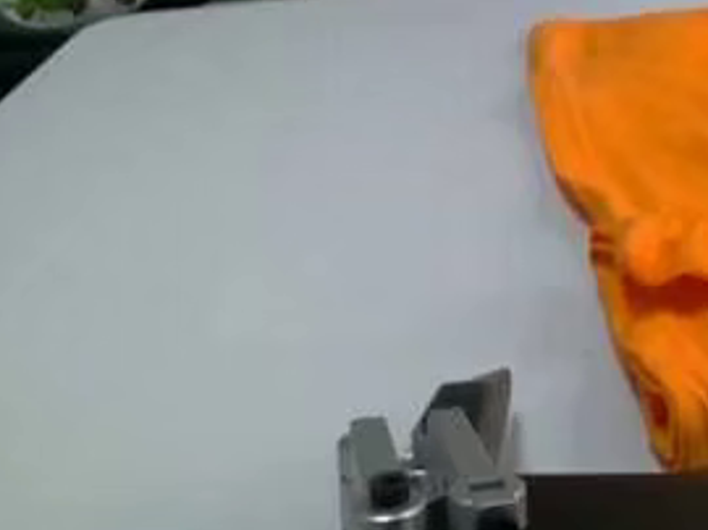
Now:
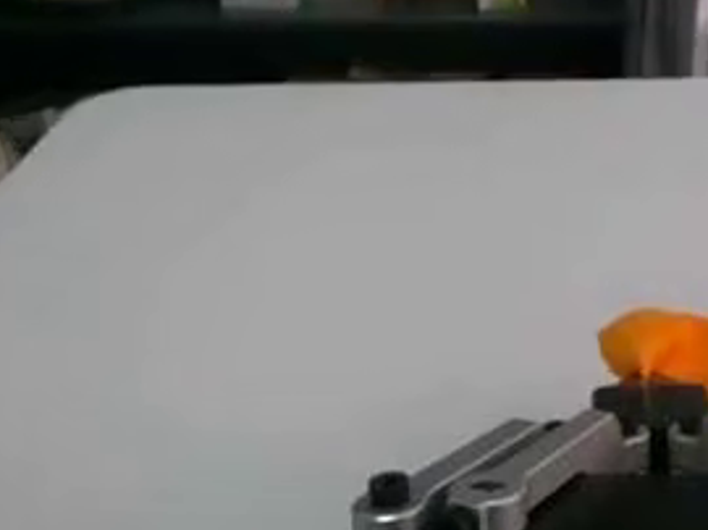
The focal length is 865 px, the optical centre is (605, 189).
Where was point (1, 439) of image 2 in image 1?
[61, 187]
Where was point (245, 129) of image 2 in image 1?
[217, 32]
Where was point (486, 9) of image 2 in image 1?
hidden
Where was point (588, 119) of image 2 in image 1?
[481, 3]
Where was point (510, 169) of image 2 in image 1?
[417, 34]
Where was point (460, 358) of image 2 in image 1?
[372, 125]
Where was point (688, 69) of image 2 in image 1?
hidden
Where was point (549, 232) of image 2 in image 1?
[443, 63]
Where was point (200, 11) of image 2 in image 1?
hidden
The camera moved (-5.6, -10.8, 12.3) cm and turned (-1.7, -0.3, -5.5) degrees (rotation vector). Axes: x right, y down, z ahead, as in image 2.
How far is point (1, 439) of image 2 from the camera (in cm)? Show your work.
In image 1: (61, 187)
Lens distortion: too large to triangulate
Estimated depth ≈ 25.0 cm
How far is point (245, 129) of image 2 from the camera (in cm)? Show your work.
In image 1: (217, 32)
Lens distortion: small
Corrected for the turn = (217, 32) rotated by (1.7, 0.3, 5.5) degrees = (238, -31)
Disparity in y = -31 − 129 = -160 px
Pixels from centre = -31 − 189 = -220 px
Depth = (focal length × move down − pixels from centre × move ahead) ÷ disparity = (865 × (-10.8) − (-220) × 12.3) ÷ (-160) = (-9342 − (-2706)) ÷ (-160) = -6636 ÷ (-160) = 41.5 cm
